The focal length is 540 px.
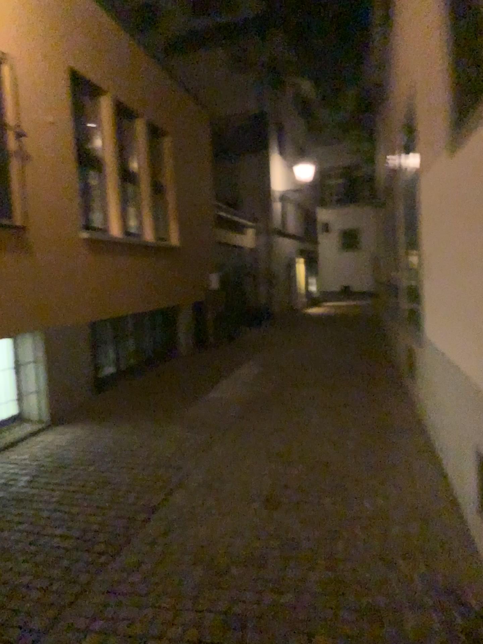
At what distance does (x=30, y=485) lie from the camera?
13.4 ft

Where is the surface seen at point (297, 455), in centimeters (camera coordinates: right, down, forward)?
(47, 117, 450)

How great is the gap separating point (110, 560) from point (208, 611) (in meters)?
0.78

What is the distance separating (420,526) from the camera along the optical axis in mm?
3127

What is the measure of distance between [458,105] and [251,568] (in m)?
2.82

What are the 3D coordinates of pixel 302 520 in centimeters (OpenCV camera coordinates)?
(38, 126, 332)

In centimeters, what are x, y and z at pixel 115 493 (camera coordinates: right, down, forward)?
(-91, 130, 394)

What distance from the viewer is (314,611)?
2424mm

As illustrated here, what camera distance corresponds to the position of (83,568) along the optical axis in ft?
9.69

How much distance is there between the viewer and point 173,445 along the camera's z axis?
4.96 m

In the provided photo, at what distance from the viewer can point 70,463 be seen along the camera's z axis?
4543 millimetres

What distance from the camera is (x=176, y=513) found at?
357 centimetres

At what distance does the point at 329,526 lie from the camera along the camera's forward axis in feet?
10.6

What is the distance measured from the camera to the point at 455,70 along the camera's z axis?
10.2 feet
